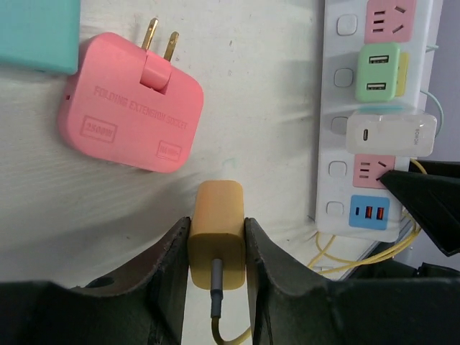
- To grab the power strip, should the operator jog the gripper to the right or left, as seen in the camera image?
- Right.
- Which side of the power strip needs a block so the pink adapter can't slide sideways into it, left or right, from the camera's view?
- Left.
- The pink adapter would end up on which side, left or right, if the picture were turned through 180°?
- Right.
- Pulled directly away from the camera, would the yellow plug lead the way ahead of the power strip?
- No.
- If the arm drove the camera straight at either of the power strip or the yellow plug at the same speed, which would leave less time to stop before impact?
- The yellow plug.
